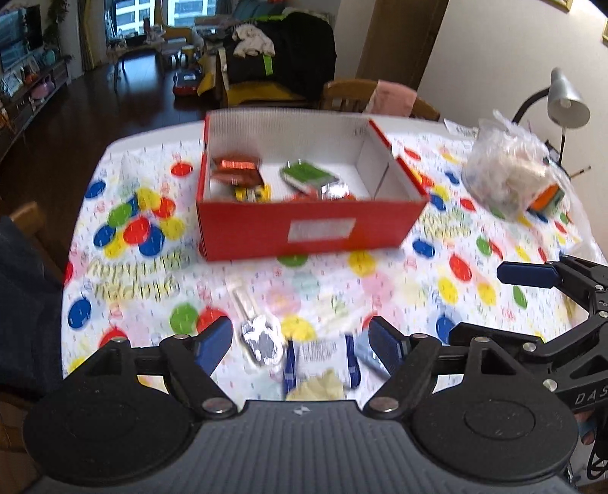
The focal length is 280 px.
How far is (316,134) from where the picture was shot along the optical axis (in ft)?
1.53

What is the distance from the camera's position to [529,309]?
0.39 m

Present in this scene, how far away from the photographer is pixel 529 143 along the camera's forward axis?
42.2cm

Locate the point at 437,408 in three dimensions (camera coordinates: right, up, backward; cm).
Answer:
(3.2, -3.6, -5.4)

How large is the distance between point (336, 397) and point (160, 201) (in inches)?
14.68

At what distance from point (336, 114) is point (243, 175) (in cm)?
19.3

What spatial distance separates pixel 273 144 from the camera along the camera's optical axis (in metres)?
0.46

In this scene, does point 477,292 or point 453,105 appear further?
point 453,105

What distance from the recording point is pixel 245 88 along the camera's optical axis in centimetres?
177.1

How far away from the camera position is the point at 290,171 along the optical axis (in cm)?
45.7

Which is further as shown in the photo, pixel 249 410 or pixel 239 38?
pixel 239 38

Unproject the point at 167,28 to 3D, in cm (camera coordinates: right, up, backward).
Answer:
(-192.9, 324.4, -278.9)

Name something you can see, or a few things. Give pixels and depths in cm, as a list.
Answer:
- tabletop (475, 274): 41.5 cm

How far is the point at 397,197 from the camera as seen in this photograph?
1.320 ft

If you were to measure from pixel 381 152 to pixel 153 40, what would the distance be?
336.1 cm

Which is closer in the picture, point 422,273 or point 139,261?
point 139,261

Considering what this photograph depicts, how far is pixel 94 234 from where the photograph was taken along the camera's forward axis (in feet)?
1.14

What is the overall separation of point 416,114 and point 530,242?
0.64m
